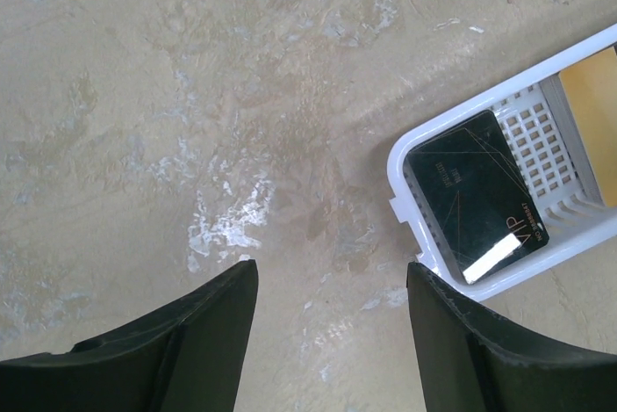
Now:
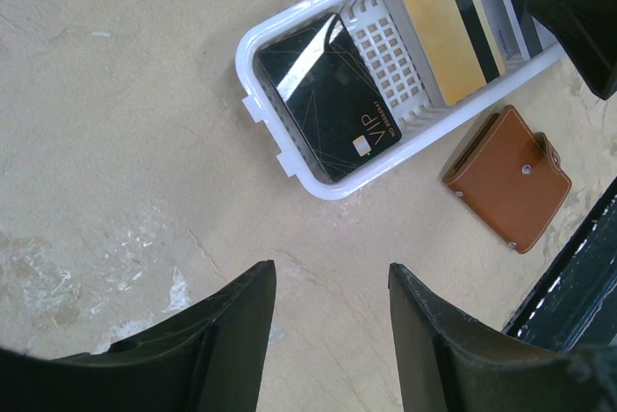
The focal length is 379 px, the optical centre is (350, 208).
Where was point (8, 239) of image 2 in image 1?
[344, 184]
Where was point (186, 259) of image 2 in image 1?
hidden
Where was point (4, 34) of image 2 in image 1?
[408, 16]
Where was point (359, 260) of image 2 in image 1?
[614, 301]
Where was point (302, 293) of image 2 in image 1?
[551, 315]
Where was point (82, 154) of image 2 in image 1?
hidden
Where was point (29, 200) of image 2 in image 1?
[371, 156]
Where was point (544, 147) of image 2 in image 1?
out of view
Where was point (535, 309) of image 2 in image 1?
out of view
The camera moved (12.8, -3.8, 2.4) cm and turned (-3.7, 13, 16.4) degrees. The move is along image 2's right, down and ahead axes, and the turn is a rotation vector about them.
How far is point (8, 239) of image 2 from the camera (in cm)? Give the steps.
Match in image 1: (344, 184)
Lens distortion: small
Corrected for the turn = (344, 184) rotated by (3.7, -13, -16.4) degrees = (247, 174)
Parallax in x = 247 − 8 = 239 px
Pixels from centre = 247 − 350 = -103 px
Depth = (focal length × move right − pixels from centre × move ahead) ÷ parallax = (379 × 12.8 − (-103) × 2.4) ÷ 239 = (4851.2 − (-247.2)) ÷ 239 = 5098.4 ÷ 239 = 21.3 cm
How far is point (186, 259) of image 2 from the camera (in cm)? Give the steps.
Match in image 1: hidden, so can't triangulate
Estimated depth ≈ 24.3 cm
